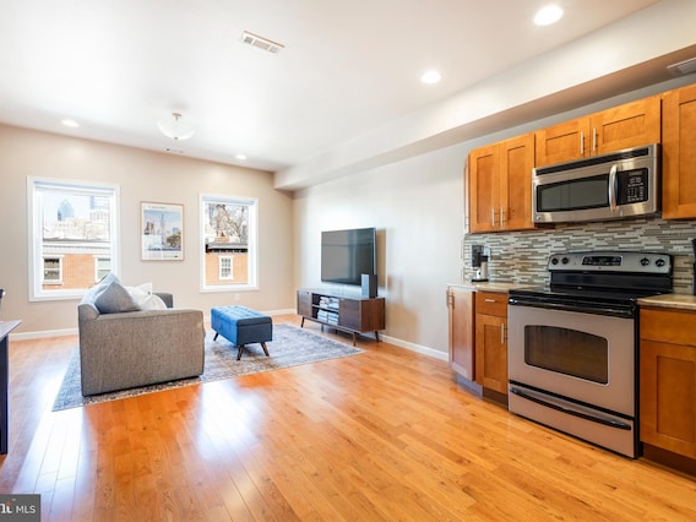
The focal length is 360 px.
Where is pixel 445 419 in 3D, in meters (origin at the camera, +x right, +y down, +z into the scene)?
(0.71, 1.16, 2.64)

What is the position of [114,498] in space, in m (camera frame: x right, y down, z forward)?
(-1.15, 1.16, 1.77)

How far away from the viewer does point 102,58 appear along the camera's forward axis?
3055mm

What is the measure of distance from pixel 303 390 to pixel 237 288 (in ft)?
13.2

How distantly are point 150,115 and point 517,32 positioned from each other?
4.00m

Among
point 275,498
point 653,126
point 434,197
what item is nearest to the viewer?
point 275,498

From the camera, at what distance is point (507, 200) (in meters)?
3.10

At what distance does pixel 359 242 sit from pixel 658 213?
11.4 ft

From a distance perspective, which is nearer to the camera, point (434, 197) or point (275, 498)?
point (275, 498)

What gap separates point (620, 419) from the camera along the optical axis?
7.07ft

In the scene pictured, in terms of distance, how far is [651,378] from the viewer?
6.75 feet

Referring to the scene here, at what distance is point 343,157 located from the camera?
5.27 m

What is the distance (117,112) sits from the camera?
423cm

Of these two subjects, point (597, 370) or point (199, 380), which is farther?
point (199, 380)

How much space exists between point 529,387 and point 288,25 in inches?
125

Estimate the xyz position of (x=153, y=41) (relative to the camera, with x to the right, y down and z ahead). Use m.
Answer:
(-1.52, -1.72, 2.81)

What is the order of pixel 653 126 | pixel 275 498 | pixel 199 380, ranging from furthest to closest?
pixel 199 380, pixel 653 126, pixel 275 498

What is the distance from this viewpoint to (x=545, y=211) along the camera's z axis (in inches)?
112

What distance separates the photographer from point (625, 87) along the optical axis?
2.72 metres

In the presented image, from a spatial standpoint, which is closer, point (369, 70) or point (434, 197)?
point (369, 70)

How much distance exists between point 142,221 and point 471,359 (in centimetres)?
536

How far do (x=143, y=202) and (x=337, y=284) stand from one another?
3.40m

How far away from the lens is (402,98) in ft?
12.4
